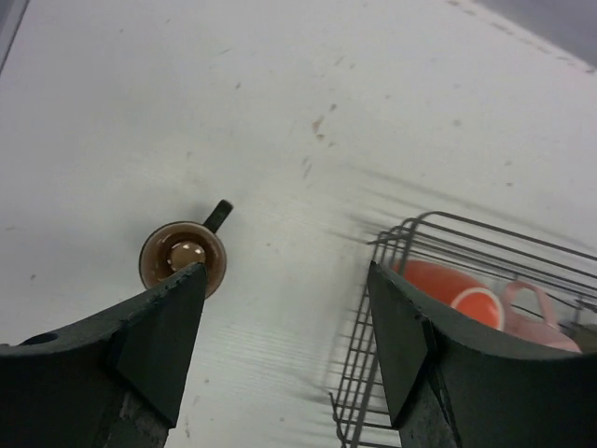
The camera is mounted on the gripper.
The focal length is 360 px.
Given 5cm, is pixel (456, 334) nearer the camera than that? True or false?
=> false
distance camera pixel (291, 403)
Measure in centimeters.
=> 39.6cm
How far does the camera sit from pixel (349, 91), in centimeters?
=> 41.6cm
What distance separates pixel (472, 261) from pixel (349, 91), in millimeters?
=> 259mm
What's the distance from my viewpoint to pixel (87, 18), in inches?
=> 13.8in
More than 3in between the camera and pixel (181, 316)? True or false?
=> true
